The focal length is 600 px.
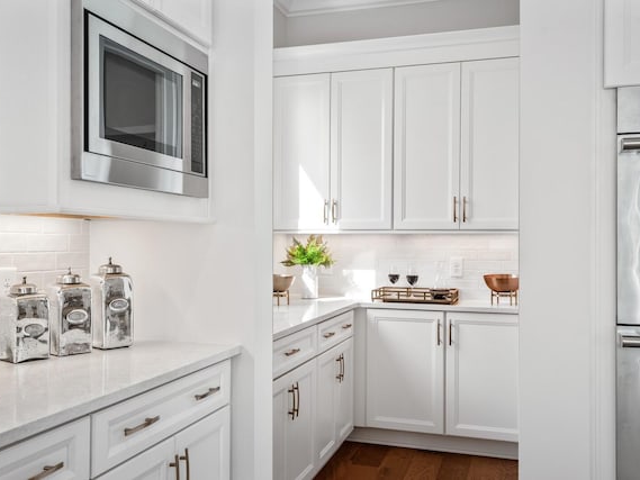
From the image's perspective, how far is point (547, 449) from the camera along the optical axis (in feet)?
7.16

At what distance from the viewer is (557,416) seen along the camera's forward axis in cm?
216

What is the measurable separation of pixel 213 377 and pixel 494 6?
3.19 metres

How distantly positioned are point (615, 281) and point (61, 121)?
6.01 feet

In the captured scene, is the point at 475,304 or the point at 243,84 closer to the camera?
the point at 243,84

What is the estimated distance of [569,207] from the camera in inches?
84.1

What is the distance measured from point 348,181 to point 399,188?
340 millimetres

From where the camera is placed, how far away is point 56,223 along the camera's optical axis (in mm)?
2041

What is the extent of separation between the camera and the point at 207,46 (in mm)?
2083

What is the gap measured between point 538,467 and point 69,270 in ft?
5.90

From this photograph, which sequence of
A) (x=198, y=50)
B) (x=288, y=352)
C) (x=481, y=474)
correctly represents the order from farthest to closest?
(x=481, y=474) > (x=288, y=352) > (x=198, y=50)

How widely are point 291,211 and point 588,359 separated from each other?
2.22 meters

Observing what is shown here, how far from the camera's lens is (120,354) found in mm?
1859

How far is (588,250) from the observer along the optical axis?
2115 millimetres

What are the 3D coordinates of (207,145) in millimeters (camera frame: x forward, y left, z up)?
(2085, 392, 329)

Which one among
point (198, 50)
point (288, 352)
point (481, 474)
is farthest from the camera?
point (481, 474)

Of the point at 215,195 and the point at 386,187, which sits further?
the point at 386,187

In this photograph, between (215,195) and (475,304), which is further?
(475,304)

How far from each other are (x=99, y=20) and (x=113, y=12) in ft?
0.22

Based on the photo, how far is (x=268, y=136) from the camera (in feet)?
7.05

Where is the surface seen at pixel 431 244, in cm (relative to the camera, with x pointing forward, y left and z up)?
(401, -75, -3)

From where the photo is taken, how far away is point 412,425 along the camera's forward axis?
3568mm

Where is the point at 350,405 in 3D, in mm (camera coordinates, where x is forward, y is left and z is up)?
(3581, -182, -991)
